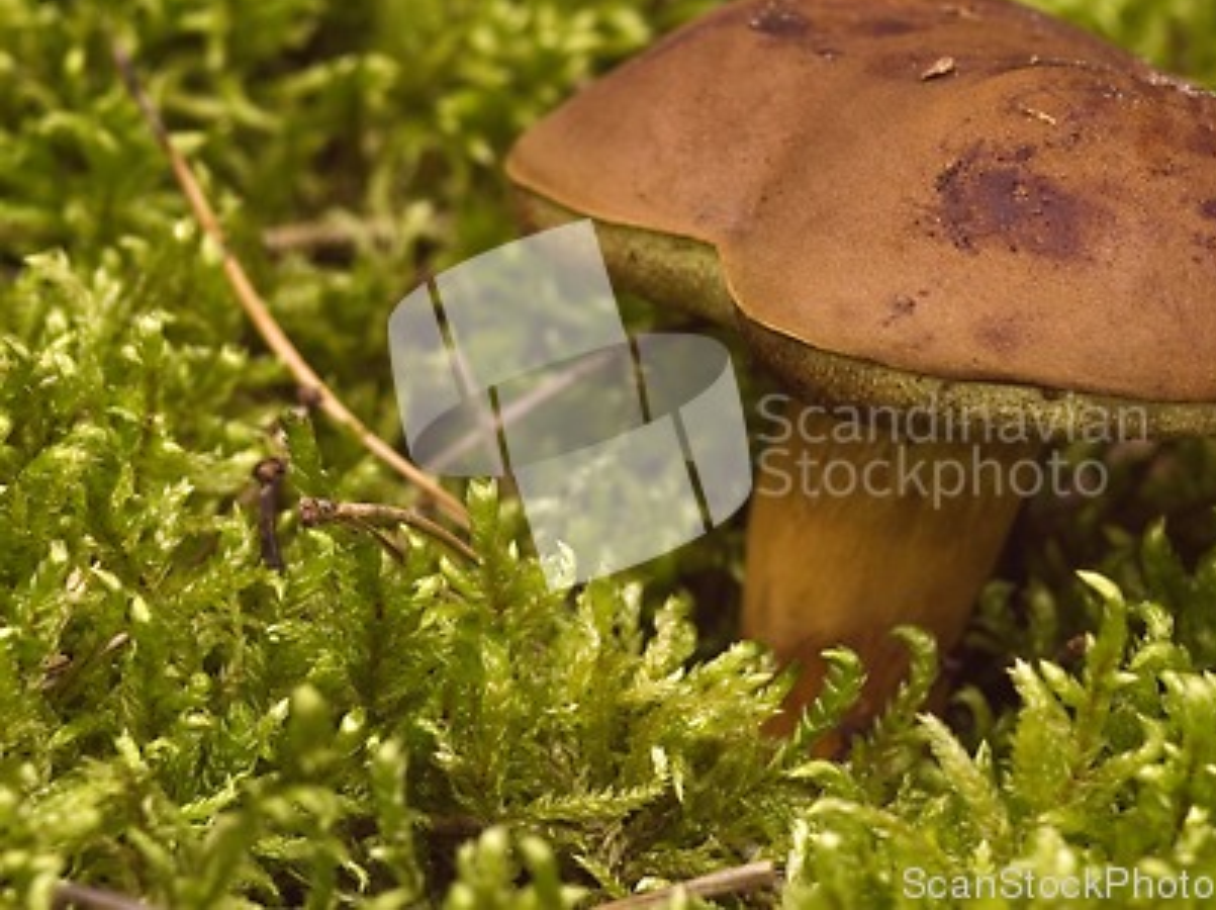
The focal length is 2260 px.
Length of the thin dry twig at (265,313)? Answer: 0.060 metres
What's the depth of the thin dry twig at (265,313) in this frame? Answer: 0.225 metres
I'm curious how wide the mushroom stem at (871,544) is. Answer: 0.023 metres
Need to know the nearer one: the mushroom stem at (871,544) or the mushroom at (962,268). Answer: the mushroom
